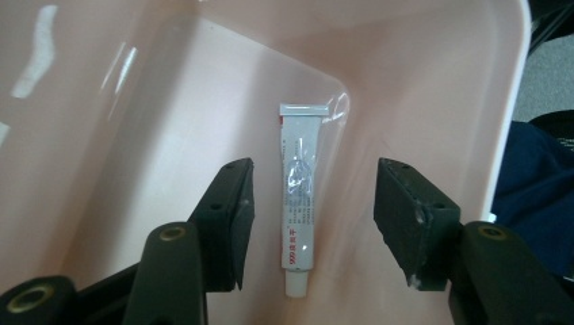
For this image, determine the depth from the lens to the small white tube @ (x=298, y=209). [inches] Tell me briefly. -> Roughly 7.8 inches.
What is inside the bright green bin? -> The bin is pale pink rather than bright green, and a small tube lies inside it.
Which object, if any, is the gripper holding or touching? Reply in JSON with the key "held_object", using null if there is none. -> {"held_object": null}
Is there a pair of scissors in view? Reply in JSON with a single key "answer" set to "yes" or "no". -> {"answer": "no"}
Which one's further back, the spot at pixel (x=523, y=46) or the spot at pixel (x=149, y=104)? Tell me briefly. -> the spot at pixel (x=149, y=104)
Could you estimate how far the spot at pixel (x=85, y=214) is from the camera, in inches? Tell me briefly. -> Looks like 6.9 inches.
